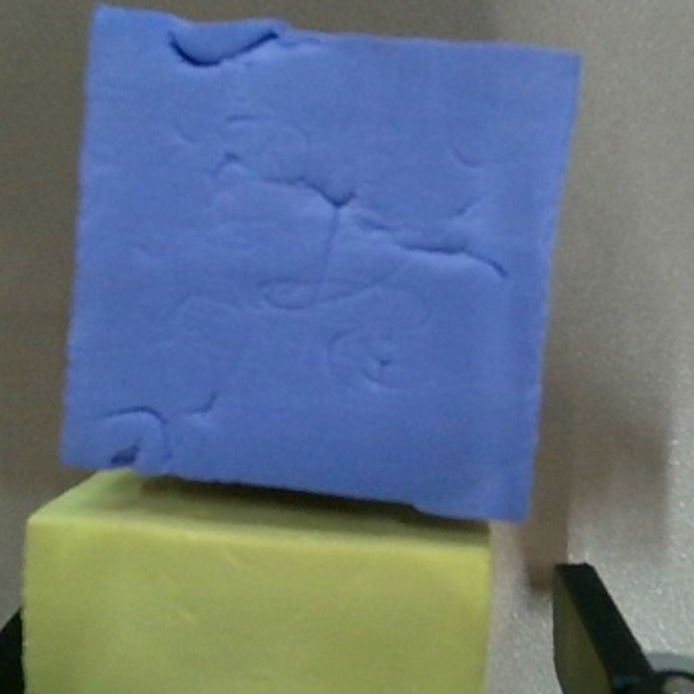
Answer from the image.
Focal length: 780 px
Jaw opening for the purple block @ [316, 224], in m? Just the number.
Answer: 0.058
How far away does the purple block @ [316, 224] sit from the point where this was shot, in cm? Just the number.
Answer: 9.6
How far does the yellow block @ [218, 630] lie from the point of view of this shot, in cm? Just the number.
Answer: 10.2
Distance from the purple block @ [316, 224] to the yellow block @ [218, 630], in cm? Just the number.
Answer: 5.5
